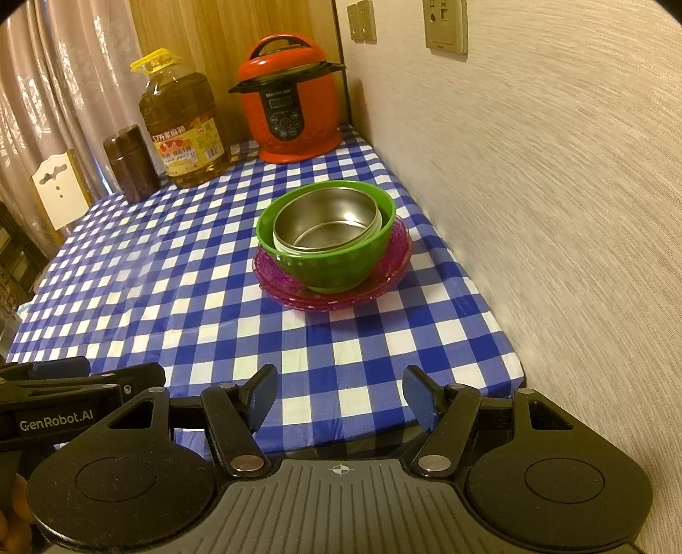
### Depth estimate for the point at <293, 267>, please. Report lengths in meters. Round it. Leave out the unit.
0.31

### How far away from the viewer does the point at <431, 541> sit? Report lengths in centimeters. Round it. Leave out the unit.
4

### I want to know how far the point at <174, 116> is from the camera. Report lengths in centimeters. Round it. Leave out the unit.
54

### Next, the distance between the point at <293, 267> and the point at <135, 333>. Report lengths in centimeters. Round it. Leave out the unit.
27

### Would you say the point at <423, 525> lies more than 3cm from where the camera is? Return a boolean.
True

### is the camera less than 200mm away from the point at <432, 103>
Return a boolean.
False

